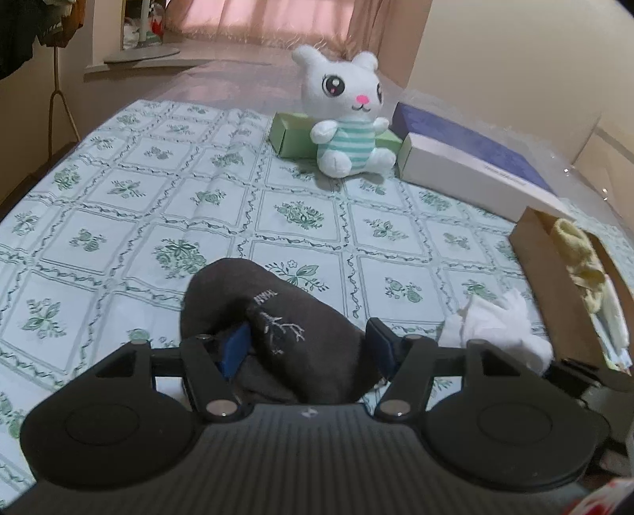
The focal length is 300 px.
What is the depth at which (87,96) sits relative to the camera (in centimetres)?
96.8

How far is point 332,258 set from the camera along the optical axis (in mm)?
271

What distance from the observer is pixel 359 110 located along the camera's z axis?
33.1 cm

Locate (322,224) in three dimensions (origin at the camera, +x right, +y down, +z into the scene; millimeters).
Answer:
(13, -28, 303)

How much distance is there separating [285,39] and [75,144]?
1.371 meters

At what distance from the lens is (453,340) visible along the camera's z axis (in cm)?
22.4

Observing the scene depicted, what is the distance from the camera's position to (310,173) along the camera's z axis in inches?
14.78

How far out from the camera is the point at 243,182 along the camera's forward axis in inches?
12.91

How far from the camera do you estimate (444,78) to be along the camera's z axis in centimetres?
100.7

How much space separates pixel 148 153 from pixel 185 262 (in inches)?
8.20

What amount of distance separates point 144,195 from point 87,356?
0.183m

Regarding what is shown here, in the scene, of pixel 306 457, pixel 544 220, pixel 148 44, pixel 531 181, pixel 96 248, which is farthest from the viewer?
pixel 148 44

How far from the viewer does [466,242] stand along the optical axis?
341 millimetres

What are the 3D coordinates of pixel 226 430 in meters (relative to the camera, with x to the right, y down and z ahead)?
(-0.017, 0.038, 0.053)

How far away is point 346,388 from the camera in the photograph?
0.443 ft

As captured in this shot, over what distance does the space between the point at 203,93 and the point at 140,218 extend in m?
0.420

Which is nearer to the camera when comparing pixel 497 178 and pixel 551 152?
pixel 497 178

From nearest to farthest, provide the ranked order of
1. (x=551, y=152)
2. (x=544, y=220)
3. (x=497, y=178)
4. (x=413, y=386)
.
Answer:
(x=413, y=386) → (x=544, y=220) → (x=497, y=178) → (x=551, y=152)

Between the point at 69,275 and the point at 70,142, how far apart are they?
4.999ft

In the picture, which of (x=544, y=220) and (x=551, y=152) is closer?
(x=544, y=220)

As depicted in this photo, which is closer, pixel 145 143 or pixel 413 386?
pixel 413 386

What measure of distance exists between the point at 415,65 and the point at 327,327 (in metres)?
1.239

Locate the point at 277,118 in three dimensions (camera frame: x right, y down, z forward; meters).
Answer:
(-0.046, -0.195, 0.403)
